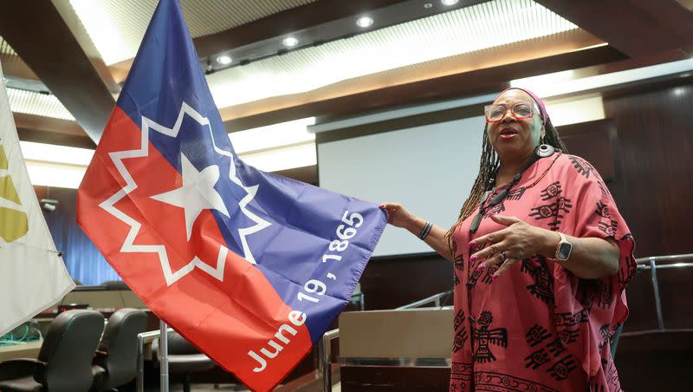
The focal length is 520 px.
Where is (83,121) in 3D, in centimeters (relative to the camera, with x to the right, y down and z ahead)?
(-318, -90, 634)

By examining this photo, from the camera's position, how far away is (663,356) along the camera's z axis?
4.56m

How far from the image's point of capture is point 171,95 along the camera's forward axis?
1.65 metres

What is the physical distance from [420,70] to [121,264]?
494 cm

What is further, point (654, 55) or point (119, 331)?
point (654, 55)

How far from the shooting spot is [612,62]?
503 cm

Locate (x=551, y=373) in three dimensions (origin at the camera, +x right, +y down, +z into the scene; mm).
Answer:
(402, 348, 1029)

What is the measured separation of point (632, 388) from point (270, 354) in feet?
14.9

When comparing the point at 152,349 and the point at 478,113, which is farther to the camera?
the point at 478,113

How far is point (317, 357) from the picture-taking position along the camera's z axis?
4809mm

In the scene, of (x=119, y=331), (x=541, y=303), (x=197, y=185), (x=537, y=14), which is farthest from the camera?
(x=537, y=14)

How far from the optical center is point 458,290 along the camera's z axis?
1244mm

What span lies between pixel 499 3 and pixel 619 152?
237 centimetres

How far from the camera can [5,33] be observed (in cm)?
434

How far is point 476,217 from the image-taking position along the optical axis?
1.26m

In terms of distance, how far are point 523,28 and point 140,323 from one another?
4.37m

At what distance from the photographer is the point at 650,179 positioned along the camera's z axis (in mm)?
5672

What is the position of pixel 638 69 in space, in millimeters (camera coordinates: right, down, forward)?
(2971, -1281, 5324)

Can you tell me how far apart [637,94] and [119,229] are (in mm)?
5930

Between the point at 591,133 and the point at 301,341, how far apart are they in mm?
5415

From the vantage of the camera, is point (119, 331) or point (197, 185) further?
point (119, 331)

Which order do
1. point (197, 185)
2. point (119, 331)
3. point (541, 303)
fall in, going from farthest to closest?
1. point (119, 331)
2. point (197, 185)
3. point (541, 303)

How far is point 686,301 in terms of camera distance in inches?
213
